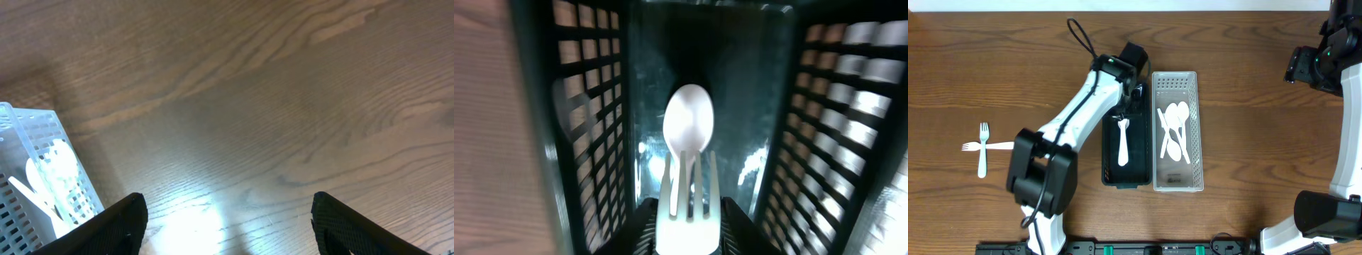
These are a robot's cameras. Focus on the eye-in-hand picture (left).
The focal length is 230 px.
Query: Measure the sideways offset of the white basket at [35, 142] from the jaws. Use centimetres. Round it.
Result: Left: 24 centimetres
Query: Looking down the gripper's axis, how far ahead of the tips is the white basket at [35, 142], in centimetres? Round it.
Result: Roughly 18 centimetres
